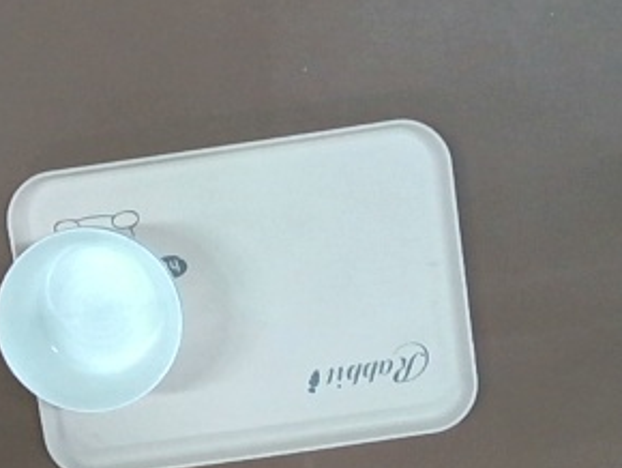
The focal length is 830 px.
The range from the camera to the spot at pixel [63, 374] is 53.6 centimeters.
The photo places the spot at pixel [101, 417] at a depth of 57.6 centimeters.
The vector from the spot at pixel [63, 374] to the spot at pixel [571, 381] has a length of 35.4 centimeters.
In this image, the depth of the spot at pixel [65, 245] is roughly 52.6 centimeters.
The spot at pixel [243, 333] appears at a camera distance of 58.2 centimeters.
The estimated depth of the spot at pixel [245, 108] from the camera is 56.6 centimeters.
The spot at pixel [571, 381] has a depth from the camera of 61.8 centimeters.
